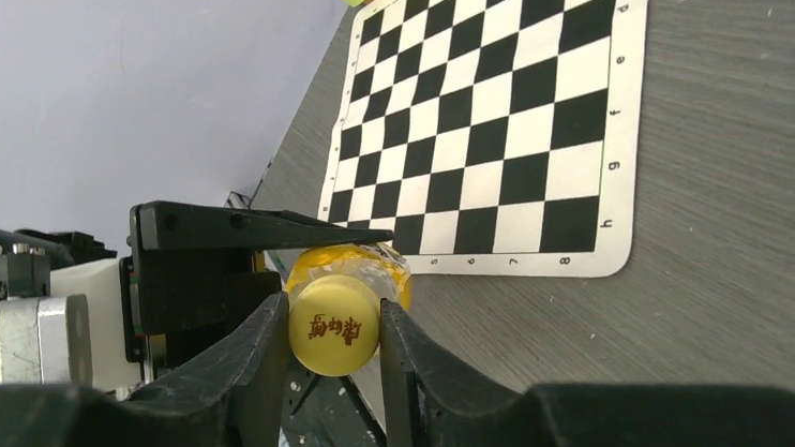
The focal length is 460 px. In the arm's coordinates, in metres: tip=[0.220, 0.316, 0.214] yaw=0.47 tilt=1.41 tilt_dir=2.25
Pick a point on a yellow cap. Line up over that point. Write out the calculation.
Yellow cap: pixel (335, 308)
Where the gripper would land: (333, 307)
Error right in the picture ≈ 0.005 m
Error up in the picture ≈ -0.003 m
Picture right, in the arm's axes = (cos(yaw), sin(yaw)) = (cos(0.47), sin(0.47)) = (0.892, 0.453)
Picture up, in the arm's axes = (-sin(yaw), cos(yaw)) = (-0.453, 0.892)
Move = error right · picture right + error up · picture up = 0.005 · (0.892, 0.453) + (-0.003) · (-0.453, 0.892) = (0.006, 0.000) m
Target = tip + move = (0.220, 0.316) + (0.006, 0.000) = (0.226, 0.316) m
Distance to move = √(0.006² + 0.000²) = 0.006 m
Lined up to begin with (within 0.02 m)? 0.006 < 0.02, so yes
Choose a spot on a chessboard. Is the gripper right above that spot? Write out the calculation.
Chessboard: pixel (483, 152)
Where the gripper would land: (333, 307)
Error right in the picture ≈ -0.053 m (measured parallel to the ground, though from here the point appears right of the landing spot)
Error up in the picture ≈ 0.183 m
Picture right, in the arm's axes = (cos(yaw), sin(yaw)) = (cos(0.47), sin(0.47)) = (0.892, 0.453)
Picture up, in the arm's axes = (-sin(yaw), cos(yaw)) = (-0.453, 0.892)
Move = error right · picture right + error up · picture up = -0.053 · (0.892, 0.453) + 0.183 · (-0.453, 0.892) = (-0.130, 0.139) m
Target = tip + move = (0.220, 0.316) + (-0.130, 0.139) = (0.090, 0.455) m
Distance to move = √((-0.130)² + 0.139²) = 0.190 m
Lined up (within 0.02 m)? 0.190 ≥ 0.02, so no
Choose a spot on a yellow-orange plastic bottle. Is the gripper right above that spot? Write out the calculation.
Yellow-orange plastic bottle: pixel (342, 264)
Where the gripper would land: (333, 307)
Error right in the picture ≈ -0.037 m
Error up in the picture ≈ 0.037 m
Picture right, in the arm's axes = (cos(yaw), sin(yaw)) = (cos(0.47), sin(0.47)) = (0.892, 0.453)
Picture up, in the arm's axes = (-sin(yaw), cos(yaw)) = (-0.453, 0.892)
Move = error right · picture right + error up · picture up = -0.037 · (0.892, 0.453) + 0.037 · (-0.453, 0.892) = (-0.050, 0.016) m
Target = tip + move = (0.220, 0.316) + (-0.050, 0.016) = (0.170, 0.332) m
Distance to move = √((-0.050)² + 0.016²) = 0.052 m
Lined up (within 0.02 m)? 0.052 ≥ 0.02, so no
